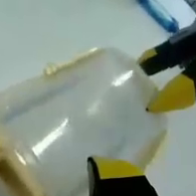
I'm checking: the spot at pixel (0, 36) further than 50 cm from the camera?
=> Nope.
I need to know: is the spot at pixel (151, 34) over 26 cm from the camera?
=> Yep.
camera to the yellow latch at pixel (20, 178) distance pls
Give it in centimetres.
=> The yellow latch at pixel (20, 178) sits about 10.5 cm away.
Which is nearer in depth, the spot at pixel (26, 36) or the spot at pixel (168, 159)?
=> Pretty sure it's the spot at pixel (26, 36).
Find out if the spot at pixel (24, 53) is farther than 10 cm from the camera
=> Yep.
